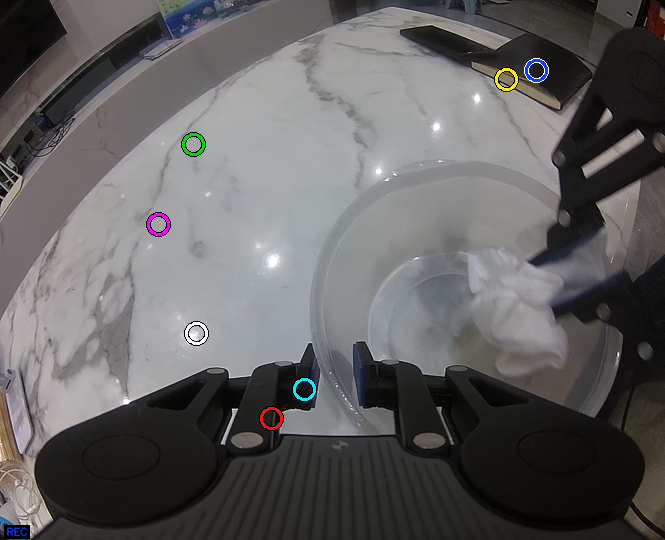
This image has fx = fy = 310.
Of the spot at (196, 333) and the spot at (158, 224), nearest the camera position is the spot at (196, 333).
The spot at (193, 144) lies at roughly 26.8 centimetres from the camera.
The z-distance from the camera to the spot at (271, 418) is 6.9 centimetres.
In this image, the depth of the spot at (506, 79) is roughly 24.3 centimetres.
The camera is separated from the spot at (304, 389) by 9.6 centimetres.
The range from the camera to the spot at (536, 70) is 23.3 centimetres.
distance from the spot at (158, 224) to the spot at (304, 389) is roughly 20.6 centimetres
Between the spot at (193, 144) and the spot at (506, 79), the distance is 33.3 centimetres.
